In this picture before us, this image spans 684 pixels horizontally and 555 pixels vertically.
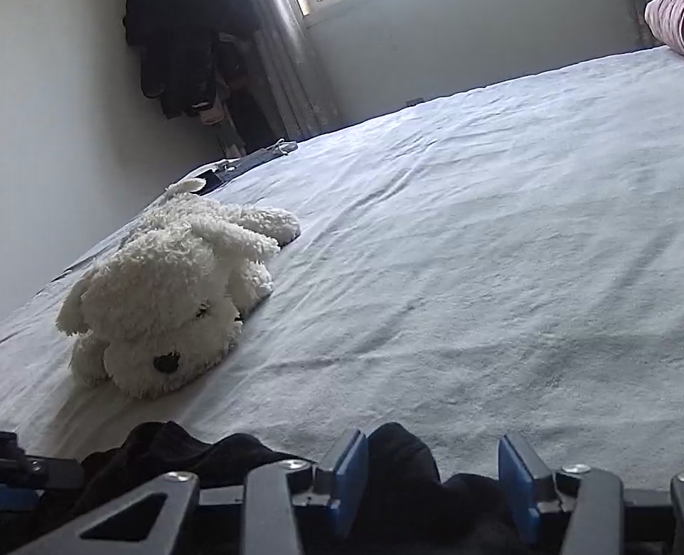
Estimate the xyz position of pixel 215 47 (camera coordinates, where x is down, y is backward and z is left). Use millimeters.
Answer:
(-1034, -2191, 598)

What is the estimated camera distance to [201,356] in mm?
382

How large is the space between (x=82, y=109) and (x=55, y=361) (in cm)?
181.5

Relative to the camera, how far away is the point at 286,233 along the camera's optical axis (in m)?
0.594

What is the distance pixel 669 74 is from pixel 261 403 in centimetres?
79.3

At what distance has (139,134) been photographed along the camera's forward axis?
2246mm

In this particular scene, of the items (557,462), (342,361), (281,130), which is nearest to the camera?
(557,462)

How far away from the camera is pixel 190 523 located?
0.079m

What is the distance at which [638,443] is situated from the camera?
0.168 m

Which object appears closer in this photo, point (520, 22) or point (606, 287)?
point (606, 287)

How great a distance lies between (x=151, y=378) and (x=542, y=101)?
2.359 feet

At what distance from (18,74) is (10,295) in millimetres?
872

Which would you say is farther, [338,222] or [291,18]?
[291,18]

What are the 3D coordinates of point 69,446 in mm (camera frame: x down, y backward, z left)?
(127, -366, 222)

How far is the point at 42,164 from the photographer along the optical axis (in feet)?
5.942

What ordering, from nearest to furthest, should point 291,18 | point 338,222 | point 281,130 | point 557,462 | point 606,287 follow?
point 557,462, point 606,287, point 338,222, point 291,18, point 281,130

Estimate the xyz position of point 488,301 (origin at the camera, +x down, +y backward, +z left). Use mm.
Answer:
(14, -310, -88)

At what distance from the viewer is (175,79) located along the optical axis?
7.121ft

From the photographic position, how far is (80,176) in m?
1.965

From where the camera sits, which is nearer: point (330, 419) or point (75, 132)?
point (330, 419)

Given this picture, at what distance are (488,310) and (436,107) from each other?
3.032ft

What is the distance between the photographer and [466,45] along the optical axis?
210.3 centimetres

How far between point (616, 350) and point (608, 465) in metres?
0.073
